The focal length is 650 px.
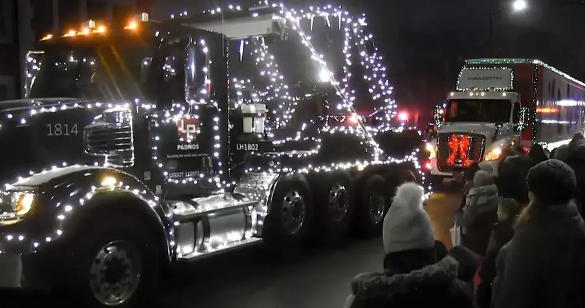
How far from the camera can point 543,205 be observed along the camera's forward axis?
131 inches

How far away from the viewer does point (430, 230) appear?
112 inches

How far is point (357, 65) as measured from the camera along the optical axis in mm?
10364

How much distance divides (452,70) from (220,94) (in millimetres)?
35726

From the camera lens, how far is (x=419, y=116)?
2430 cm

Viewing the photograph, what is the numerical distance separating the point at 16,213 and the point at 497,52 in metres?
30.5

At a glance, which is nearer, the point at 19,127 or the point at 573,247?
the point at 573,247

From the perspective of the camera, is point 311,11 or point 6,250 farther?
point 311,11

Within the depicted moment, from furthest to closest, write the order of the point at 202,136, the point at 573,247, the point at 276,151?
the point at 276,151
the point at 202,136
the point at 573,247

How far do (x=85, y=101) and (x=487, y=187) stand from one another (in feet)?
13.6

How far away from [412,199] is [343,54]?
7.38 meters

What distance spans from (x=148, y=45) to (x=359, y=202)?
4717 millimetres

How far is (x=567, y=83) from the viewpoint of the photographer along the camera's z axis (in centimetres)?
2407

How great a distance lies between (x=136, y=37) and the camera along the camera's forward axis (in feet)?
24.5

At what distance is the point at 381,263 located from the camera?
8641 mm

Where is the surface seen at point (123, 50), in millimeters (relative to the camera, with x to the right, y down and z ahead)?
(-1933, -1183, 7431)

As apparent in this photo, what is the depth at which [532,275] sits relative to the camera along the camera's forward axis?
3.12m

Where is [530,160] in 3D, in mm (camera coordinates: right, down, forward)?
(2210, 57, 6040)

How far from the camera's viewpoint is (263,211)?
28.0ft

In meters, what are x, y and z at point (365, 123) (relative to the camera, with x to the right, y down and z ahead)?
(1.19, -0.49, 10.57)

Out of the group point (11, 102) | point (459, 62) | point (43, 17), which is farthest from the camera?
point (459, 62)

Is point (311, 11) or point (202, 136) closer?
point (202, 136)

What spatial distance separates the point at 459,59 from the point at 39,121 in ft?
101
